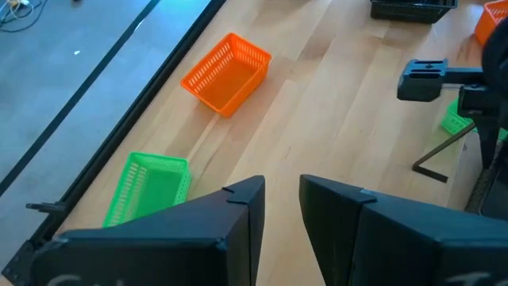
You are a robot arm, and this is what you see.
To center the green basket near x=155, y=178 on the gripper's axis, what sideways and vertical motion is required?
Left: 203 millimeters, down: 171 millimeters.
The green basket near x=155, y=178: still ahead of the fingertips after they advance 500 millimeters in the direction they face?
No.
